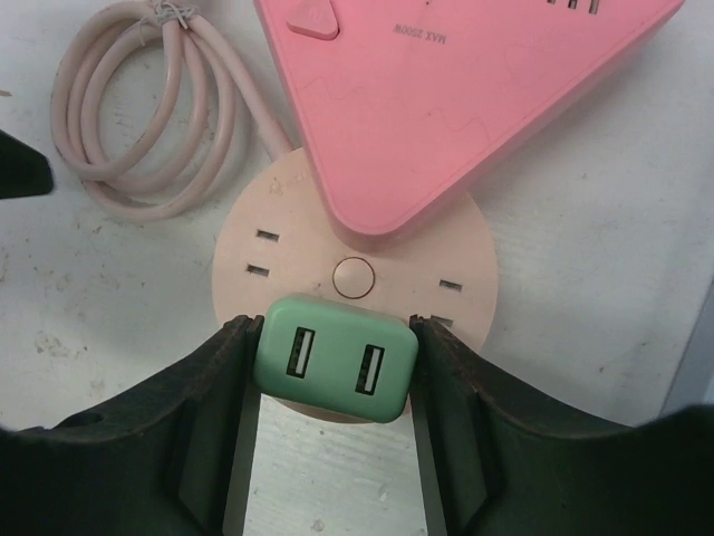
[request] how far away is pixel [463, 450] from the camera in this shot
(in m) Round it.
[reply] ~0.08 m.
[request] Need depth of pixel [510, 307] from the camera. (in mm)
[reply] ~193 mm.
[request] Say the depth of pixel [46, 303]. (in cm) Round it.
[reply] ~24 cm.
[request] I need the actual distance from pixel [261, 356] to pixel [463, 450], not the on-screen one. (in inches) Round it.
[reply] ~2 in.
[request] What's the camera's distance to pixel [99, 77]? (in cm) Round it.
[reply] ~24 cm.
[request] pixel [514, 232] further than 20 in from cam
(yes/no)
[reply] No.
